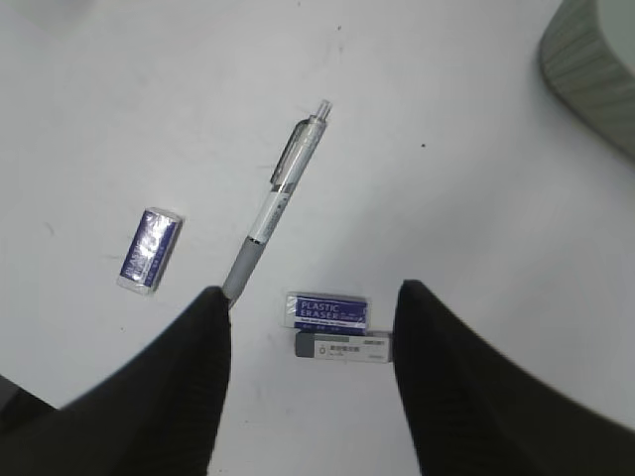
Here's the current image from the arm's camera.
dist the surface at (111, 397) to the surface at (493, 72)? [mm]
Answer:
Straight line: 292 millimetres.
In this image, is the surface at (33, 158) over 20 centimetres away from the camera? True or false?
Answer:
True.
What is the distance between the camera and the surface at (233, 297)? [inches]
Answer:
Somewhere near 12.2 inches.
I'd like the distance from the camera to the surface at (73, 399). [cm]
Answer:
Maybe 31.5 centimetres.
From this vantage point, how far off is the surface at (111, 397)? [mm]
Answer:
Roughly 73 millimetres from the viewpoint.
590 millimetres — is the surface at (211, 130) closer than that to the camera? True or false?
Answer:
True.
